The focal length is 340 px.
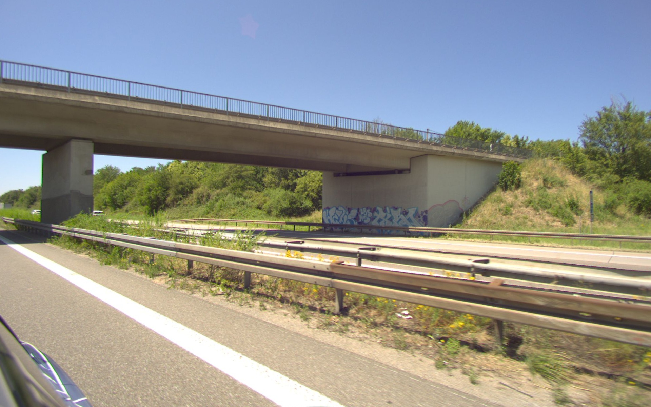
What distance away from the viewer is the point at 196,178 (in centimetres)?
7239

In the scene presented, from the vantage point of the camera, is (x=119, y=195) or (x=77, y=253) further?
(x=119, y=195)

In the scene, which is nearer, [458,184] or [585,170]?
[458,184]

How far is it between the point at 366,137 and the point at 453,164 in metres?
9.63

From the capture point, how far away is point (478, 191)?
29.8 m

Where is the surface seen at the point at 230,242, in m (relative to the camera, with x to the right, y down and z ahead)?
(-2.59, 1.12, 9.68)

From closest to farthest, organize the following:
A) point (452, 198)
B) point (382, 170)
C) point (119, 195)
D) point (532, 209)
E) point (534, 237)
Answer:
point (534, 237) → point (532, 209) → point (452, 198) → point (382, 170) → point (119, 195)

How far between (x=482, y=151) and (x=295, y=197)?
27.6 metres

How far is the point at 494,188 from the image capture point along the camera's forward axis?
2990 cm

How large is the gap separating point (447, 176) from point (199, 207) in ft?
135

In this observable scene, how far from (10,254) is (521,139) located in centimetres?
6314

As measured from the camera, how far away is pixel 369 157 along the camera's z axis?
85.8 feet

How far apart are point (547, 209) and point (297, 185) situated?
33936 millimetres

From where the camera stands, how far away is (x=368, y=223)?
101 feet

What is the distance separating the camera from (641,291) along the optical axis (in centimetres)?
354

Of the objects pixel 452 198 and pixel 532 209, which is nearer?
pixel 532 209

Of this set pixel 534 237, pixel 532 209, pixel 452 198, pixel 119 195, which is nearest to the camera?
pixel 534 237

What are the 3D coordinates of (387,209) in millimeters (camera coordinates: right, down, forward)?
(5793, 605, 29319)

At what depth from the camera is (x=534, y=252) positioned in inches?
592

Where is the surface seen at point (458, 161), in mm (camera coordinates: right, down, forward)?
(11681, -3318, 28680)

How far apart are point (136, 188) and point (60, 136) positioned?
69.1 m

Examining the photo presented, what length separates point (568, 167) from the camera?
31101 mm

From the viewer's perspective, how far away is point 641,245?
18.2m
